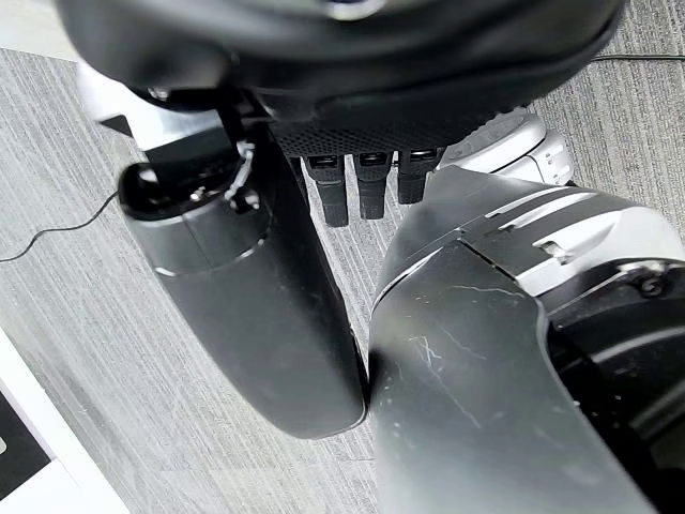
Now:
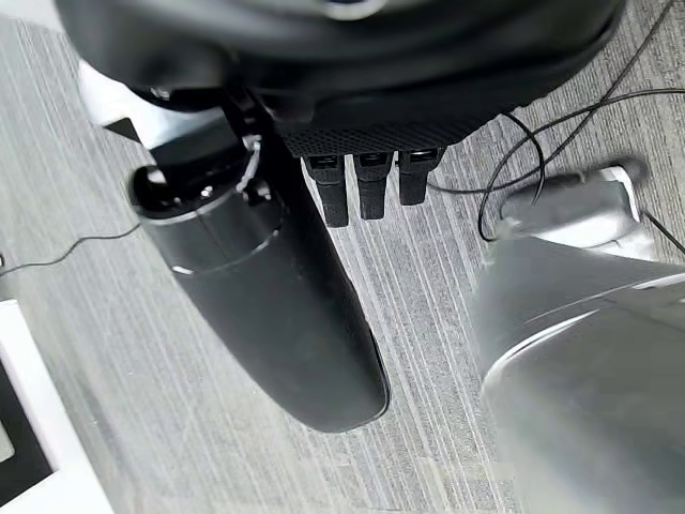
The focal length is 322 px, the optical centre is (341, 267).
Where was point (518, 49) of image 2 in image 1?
on the gripper
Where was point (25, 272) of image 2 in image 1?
out of view
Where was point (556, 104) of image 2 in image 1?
hidden
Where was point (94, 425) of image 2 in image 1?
[84, 412]
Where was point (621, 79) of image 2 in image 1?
hidden
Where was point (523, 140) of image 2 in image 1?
hidden
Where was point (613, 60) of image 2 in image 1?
hidden
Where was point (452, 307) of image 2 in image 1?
hidden
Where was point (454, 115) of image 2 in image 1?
on the gripper
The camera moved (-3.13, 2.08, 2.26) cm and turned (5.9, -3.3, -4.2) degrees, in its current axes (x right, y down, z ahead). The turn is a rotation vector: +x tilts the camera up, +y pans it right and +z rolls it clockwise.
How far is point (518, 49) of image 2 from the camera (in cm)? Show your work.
Match in image 1: it moves with the camera, so can't triangulate
Estimated depth ≈ 5.2 cm
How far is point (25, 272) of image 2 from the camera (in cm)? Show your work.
Match in image 1: out of view, so can't triangulate
Estimated depth ≈ 107.0 cm
